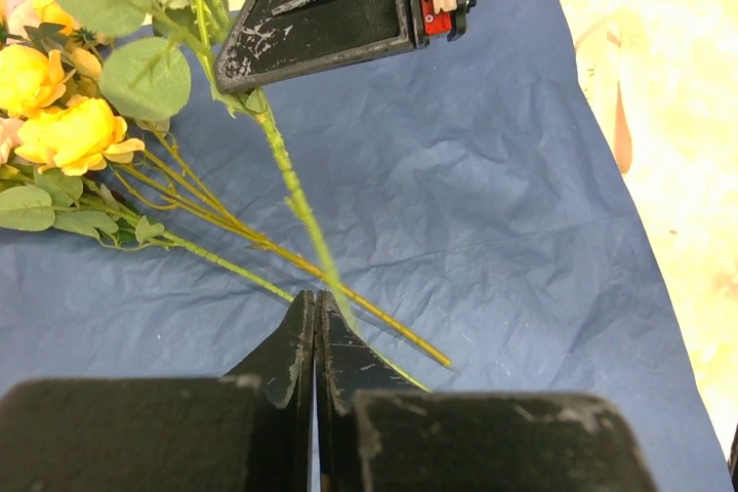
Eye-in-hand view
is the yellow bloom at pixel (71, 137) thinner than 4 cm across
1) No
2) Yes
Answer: 1) No
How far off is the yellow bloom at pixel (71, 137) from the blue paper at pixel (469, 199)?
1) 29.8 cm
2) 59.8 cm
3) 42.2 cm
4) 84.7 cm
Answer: 1) 29.8 cm
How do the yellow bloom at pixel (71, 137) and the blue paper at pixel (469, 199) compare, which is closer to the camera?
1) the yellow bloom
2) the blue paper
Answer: 1) the yellow bloom
